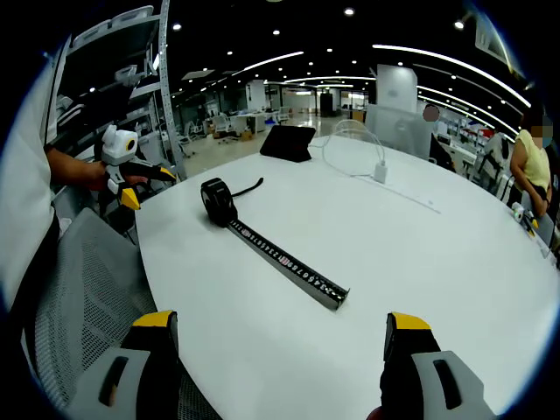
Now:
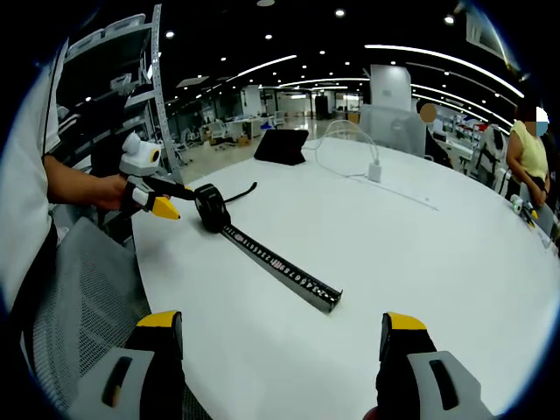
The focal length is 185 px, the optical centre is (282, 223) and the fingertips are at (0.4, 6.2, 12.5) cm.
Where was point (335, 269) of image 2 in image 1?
[341, 269]
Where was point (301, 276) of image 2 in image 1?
[309, 273]
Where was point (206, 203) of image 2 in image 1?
[214, 197]
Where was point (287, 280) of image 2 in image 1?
[295, 277]
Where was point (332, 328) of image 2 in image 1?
[338, 327]
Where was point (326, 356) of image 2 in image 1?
[332, 354]
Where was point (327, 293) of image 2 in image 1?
[334, 291]
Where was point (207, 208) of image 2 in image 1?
[215, 202]
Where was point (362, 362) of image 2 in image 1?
[366, 361]
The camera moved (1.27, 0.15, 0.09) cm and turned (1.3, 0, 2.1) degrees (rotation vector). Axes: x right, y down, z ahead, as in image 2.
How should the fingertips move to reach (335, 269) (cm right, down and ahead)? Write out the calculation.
Match in image 1: (341, 269)
Lens distortion: small
With the camera's turn undone = (341, 269) rotated by (-1.3, 0, -2.1) degrees = (343, 271)
Disparity in x = 343 − 335 = 8 px, too small to triangulate
Depth by eye ≈ 25.1 cm
Right of the camera ≈ 7.6 cm
Down from the camera ≈ 6.7 cm
Offset = (right, down, depth) − fingertips = (7.6, 6.7, 25.1) − (0.4, 6.2, 12.5) = (7.2, 0.5, 12.6) cm
If I closed now, would that point be between the fingertips? no
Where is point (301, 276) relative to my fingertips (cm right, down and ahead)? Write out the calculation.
Match in image 1: (309, 273)
Lens distortion: small
With the camera's turn undone = (309, 273) rotated by (-1.3, 0, -2.1) degrees = (311, 276)
Disparity in x = 311 − 301 = 10 px
Pixels from centre = 311 − 282 = 29 px
Depth = (focal length × move right − pixels from centre × move ahead) / disparity = (185 × 1.27 − 29 × 0.09) / 10 = (234.95 − 2.61) / 10 = 232.34 / 10 = 23.2 cm
Right of the camera ≈ 2.5 cm
Down from the camera ≈ 6.9 cm
Offset = (right, down, depth) − fingertips = (2.5, 6.9, 23.2) − (0.4, 6.2, 12.5) = (2.1, 0.7, 10.7) cm
If I closed now, would that point be between the fingertips? no
